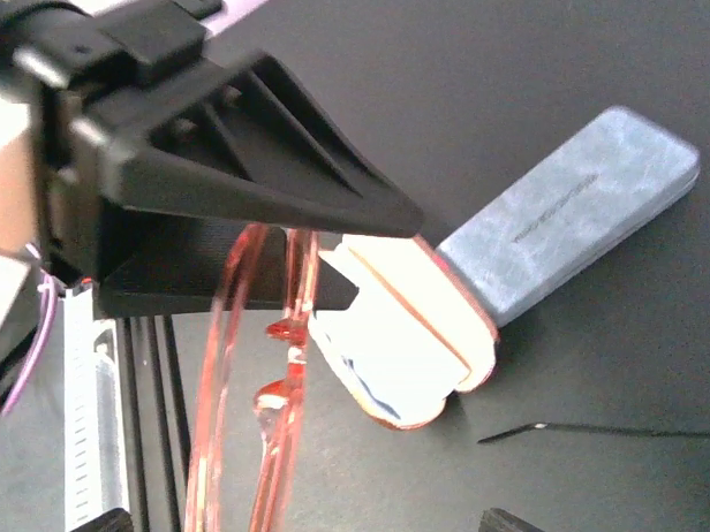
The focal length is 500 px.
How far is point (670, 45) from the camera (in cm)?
36.6
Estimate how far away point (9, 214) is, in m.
0.131
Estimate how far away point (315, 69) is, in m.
0.536
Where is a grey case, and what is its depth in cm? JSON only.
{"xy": [624, 168], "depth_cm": 31.0}
